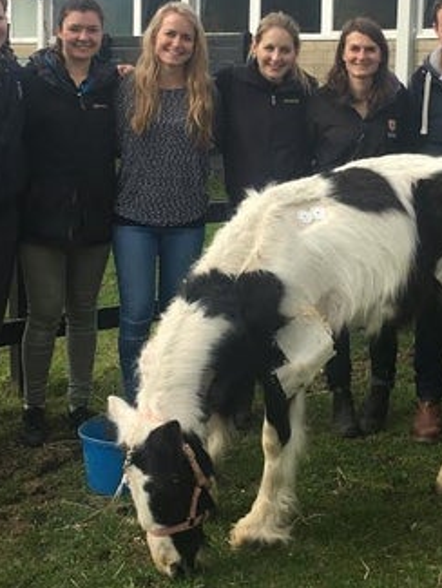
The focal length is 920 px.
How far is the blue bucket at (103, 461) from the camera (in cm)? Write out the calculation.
Endpoints: (96, 415), (108, 498)
Real span ≈ 36.4 cm
Span in pixels = sqrt((108 - 96)^2 + (498 - 415)^2) = 84 px
Distance from the camera = focal length * real span / span in pixels = 920 * 36.4 / 84 = 398.7 cm
